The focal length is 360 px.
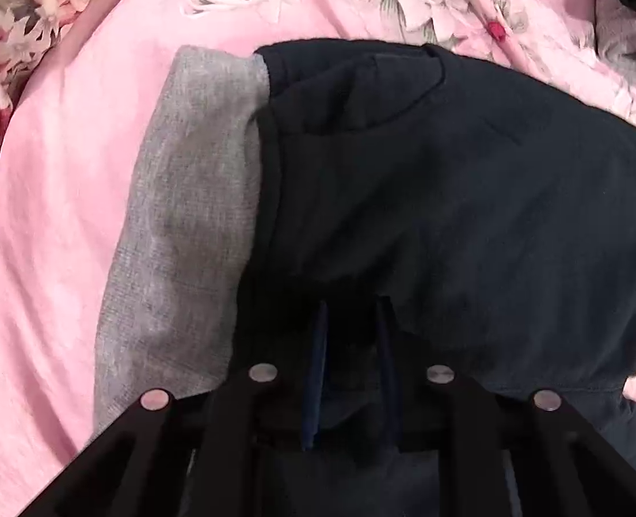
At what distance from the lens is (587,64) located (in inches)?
6.22

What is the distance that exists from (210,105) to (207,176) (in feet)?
0.080

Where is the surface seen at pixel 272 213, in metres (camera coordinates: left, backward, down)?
(0.014, -0.110, -0.014)

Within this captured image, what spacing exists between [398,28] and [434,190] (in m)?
0.088

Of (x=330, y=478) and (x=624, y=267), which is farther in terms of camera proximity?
(x=624, y=267)

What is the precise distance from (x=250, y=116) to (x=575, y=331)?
6.49 inches

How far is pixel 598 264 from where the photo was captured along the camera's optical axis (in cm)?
13.5

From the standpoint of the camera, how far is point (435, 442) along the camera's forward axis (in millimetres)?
66

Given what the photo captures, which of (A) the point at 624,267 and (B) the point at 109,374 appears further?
(A) the point at 624,267

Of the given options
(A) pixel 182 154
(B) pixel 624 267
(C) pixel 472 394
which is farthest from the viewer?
(B) pixel 624 267

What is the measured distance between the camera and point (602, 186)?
13.6cm

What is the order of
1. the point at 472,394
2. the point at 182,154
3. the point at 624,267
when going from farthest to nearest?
the point at 624,267, the point at 182,154, the point at 472,394

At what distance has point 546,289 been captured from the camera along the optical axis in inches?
5.13

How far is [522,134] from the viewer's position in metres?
0.131

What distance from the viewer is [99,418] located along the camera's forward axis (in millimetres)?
105

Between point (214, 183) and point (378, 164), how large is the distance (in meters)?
0.055

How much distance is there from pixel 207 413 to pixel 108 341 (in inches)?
2.17

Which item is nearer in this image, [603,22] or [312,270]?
[312,270]

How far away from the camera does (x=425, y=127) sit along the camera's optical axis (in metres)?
0.122

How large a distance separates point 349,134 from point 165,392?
0.320ft

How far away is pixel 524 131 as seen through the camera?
0.131 meters

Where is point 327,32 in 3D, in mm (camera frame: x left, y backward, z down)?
(-3, -136, -101)

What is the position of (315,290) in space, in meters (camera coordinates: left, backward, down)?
(0.001, -0.115, 0.010)
